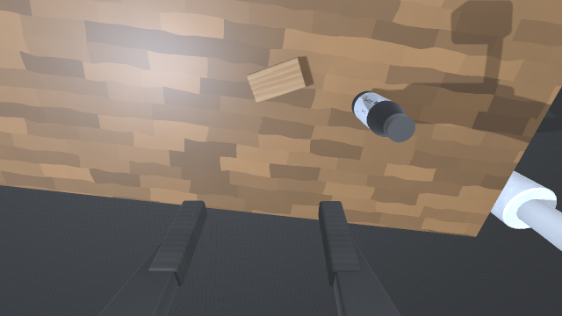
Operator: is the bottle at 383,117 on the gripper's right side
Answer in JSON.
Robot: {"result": true}
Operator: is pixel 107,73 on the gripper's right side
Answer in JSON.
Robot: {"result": false}
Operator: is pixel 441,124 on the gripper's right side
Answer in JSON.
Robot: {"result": true}
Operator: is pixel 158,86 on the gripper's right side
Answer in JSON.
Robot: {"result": false}
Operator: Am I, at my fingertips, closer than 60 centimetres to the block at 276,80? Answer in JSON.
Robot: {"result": true}
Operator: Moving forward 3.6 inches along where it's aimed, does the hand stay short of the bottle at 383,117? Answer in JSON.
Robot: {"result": true}
